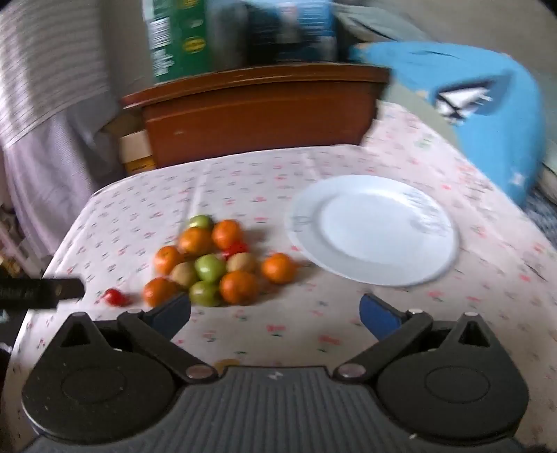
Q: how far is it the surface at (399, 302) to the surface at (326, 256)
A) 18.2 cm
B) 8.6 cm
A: B
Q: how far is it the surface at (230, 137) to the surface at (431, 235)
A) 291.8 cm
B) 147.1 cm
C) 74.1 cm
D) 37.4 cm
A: D
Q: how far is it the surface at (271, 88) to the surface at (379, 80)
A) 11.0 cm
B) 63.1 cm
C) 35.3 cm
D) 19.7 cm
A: D
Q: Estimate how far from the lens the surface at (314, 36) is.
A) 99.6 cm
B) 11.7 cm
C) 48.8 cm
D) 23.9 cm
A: C
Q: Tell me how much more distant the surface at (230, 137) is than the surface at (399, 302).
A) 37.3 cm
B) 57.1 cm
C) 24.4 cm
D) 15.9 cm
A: C
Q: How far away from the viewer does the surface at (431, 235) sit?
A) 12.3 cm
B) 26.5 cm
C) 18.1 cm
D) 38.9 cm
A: B
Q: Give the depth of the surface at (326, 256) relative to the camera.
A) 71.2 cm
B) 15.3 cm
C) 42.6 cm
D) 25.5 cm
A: D
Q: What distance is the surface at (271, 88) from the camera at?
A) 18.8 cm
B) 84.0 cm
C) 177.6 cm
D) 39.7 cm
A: D
